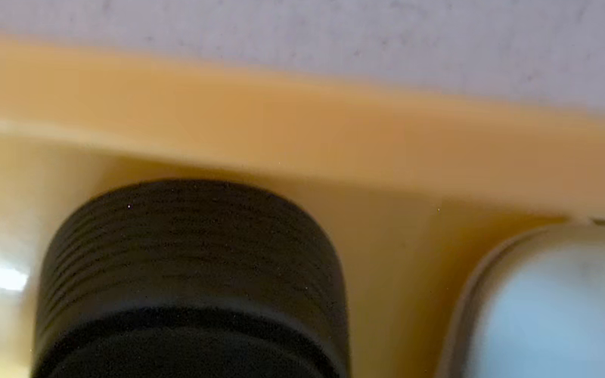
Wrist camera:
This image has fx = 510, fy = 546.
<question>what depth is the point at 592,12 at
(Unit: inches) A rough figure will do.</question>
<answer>The camera is 4 in from the point at 592,12.</answer>
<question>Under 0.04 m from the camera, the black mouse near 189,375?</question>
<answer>no</answer>
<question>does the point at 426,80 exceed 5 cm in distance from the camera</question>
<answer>yes</answer>
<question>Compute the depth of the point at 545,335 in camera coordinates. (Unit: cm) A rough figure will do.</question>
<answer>Looks like 10 cm.</answer>
